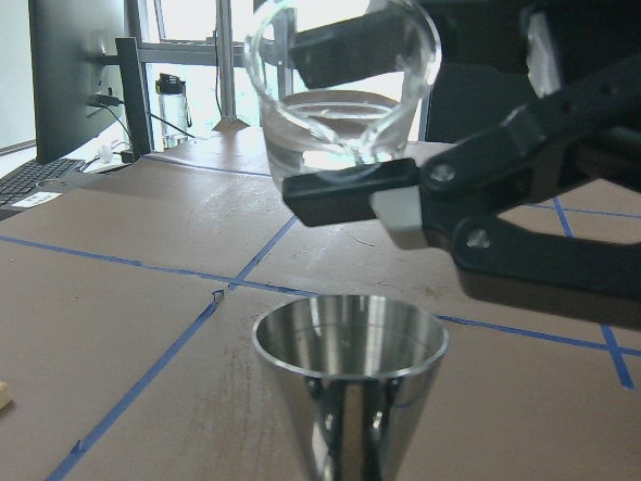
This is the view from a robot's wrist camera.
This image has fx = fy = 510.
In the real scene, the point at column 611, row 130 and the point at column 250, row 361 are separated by 15 inches, point to point.
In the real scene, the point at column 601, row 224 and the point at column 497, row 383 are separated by 19 inches, point to point.
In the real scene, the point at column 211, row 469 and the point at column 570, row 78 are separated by 13 inches, point to point.
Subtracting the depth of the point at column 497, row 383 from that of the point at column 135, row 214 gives 13 inches.
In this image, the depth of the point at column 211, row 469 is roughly 14 inches.
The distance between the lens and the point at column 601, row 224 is 31 inches.
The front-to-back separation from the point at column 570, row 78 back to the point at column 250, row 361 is 13 inches.
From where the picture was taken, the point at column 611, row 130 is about 5 inches away.
